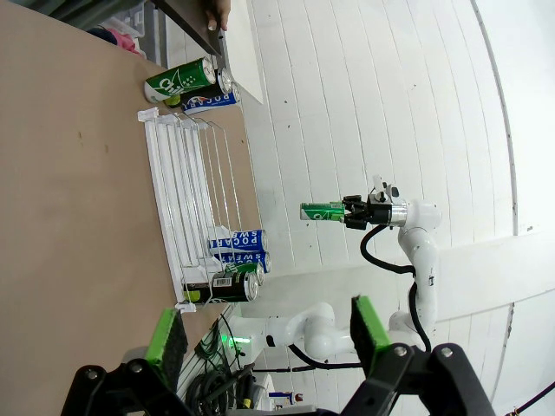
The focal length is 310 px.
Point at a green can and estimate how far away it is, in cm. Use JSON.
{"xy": [321, 211], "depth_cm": 89.4}
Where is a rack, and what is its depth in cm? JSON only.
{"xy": [193, 182], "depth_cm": 68.9}
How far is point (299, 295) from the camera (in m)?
2.17
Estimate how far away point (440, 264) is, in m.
1.94
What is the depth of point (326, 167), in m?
2.04
